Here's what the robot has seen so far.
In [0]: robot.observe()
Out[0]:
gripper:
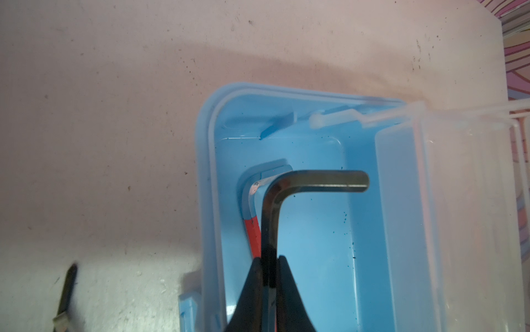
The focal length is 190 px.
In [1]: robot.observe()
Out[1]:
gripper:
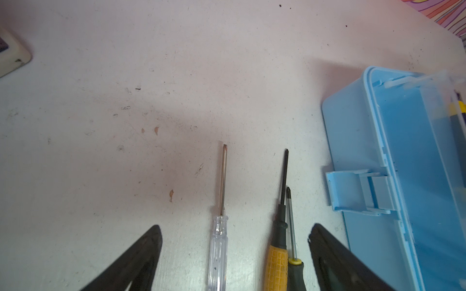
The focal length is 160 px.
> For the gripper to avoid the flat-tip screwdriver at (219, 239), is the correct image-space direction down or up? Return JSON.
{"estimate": "up"}
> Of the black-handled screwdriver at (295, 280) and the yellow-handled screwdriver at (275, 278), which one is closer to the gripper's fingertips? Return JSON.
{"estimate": "yellow-handled screwdriver"}
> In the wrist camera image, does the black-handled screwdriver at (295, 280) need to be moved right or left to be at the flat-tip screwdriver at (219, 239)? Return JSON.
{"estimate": "left"}
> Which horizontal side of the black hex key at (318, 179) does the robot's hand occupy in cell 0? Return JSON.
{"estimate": "left"}
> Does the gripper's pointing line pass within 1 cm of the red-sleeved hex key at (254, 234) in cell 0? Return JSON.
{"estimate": false}
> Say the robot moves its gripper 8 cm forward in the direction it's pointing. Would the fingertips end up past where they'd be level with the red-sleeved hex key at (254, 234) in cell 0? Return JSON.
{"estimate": true}
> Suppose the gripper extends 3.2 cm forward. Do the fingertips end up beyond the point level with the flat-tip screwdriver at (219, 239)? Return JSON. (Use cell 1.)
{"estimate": false}
